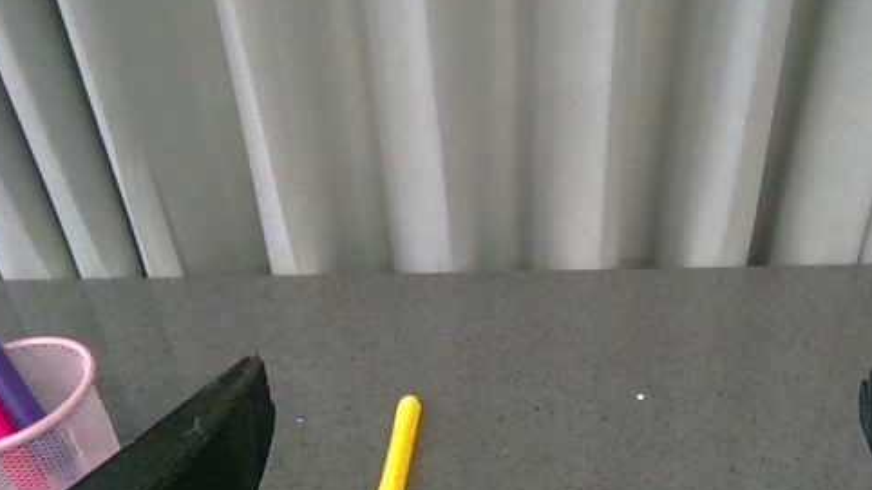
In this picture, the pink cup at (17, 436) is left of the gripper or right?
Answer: Left
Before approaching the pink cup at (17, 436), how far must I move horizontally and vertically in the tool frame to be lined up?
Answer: Left: 0.238m and down: 0.191m
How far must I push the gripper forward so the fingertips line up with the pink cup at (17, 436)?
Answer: 0.167m
